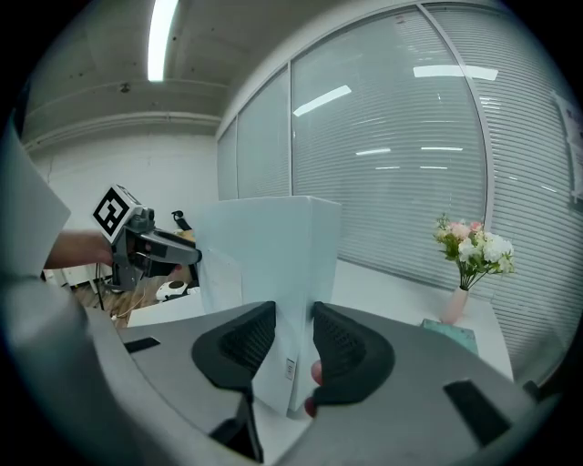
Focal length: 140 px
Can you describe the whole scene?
A gripper with black fingers is in front of a pale, box-like object at a white table, and a second gripper is visible on the left. A pink vase of flowers stands on the right side of the table. Behind the table are large glass panels, and a bright strip light is on the ceiling.
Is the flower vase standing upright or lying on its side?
The vase is standing upright.
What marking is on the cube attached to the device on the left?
It has a black-and-white square marker pattern.
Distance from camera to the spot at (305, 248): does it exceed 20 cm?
no
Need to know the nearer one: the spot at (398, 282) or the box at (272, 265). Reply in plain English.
the box at (272, 265)
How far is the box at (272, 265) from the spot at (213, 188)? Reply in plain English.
The distance is about 315.1 cm.
